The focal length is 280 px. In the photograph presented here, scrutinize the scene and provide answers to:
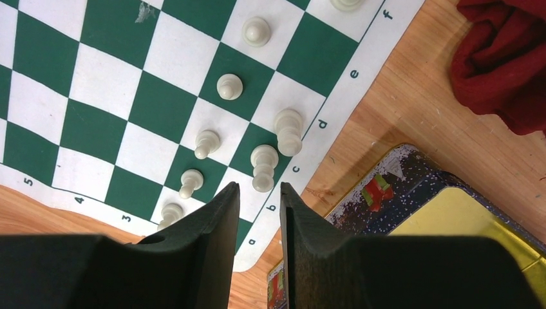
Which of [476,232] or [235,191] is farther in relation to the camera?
[476,232]

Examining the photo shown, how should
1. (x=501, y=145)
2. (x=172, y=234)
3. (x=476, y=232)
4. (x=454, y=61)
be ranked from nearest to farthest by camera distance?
(x=172, y=234) < (x=454, y=61) < (x=501, y=145) < (x=476, y=232)

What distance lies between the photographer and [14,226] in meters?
0.223

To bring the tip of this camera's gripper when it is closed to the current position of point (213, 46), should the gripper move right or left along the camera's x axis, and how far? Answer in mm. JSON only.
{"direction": "left", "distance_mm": 28}

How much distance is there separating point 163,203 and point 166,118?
69 millimetres

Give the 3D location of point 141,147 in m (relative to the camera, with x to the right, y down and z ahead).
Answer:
(-0.090, -0.004, 0.192)

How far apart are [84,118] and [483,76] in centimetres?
24.0

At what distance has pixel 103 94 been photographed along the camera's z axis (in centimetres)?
17.7

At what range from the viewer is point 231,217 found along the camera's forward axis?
0.114 meters

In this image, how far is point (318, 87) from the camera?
0.174 metres

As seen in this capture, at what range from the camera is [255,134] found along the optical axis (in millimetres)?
187

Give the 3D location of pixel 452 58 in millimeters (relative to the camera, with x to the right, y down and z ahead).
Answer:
(105, -54, 158)

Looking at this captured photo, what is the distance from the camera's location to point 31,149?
0.633 ft

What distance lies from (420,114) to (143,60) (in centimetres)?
17.9

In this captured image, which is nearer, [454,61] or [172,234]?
[172,234]

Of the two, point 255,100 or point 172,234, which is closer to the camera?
point 172,234

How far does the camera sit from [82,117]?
0.600 ft

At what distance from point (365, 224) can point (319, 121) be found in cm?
7.1

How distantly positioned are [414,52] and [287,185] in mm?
113

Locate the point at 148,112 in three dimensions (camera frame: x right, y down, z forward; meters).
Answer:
(-0.080, -0.027, 0.182)

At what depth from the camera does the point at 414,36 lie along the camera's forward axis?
0.532 ft

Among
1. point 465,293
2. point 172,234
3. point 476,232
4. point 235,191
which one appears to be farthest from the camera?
point 476,232

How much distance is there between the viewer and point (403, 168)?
0.171 meters

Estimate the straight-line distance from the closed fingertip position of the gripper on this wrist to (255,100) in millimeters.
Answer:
61

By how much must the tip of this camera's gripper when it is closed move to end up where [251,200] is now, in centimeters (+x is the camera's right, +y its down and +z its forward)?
(-0.8, 1.7, 6.1)

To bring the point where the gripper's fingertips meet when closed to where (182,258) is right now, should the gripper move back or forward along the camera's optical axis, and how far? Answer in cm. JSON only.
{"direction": "back", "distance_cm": 9.5}

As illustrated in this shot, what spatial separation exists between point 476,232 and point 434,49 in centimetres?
15.0
